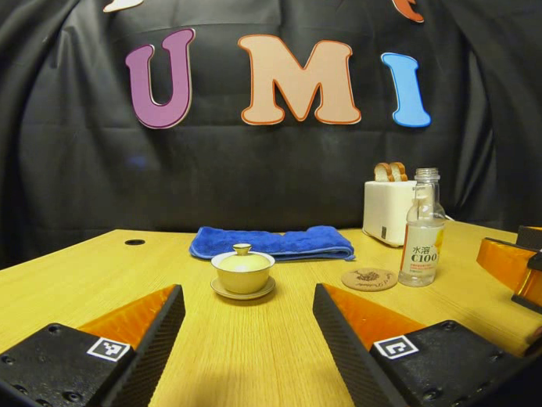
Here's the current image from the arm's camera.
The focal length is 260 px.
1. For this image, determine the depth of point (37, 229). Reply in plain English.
The camera is 0.503 metres from point (37, 229).
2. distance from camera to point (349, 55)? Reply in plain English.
Roughly 0.587 metres from the viewpoint.
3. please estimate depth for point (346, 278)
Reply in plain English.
Approximately 0.367 metres.
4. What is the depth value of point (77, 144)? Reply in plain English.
Maybe 0.572 metres.
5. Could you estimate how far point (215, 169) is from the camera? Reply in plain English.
0.659 metres or so.
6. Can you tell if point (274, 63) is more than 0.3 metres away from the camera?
Yes.
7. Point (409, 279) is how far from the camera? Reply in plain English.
0.315 metres.
